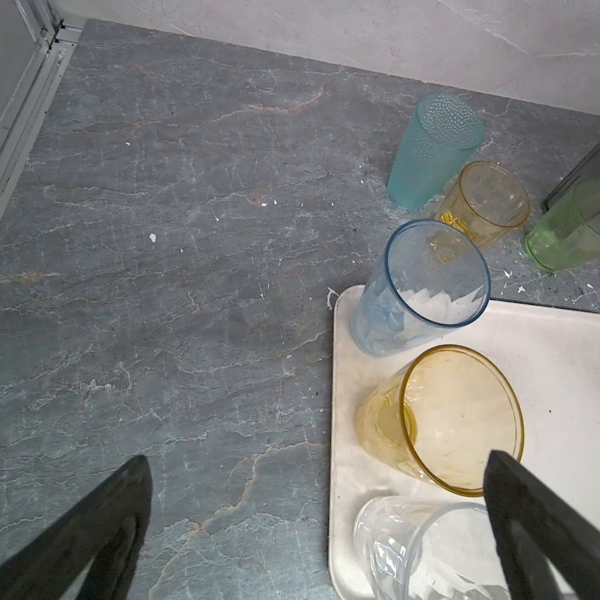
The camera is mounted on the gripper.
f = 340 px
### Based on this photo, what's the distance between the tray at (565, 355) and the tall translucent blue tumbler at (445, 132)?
28.8 centimetres

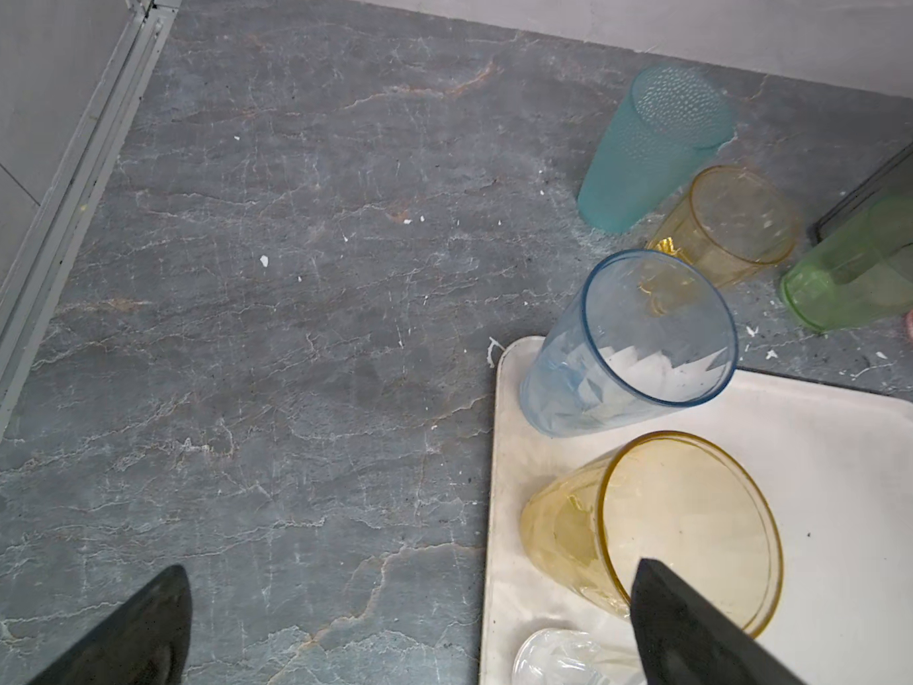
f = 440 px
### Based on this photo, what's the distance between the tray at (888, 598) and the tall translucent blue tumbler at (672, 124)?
36.5 centimetres

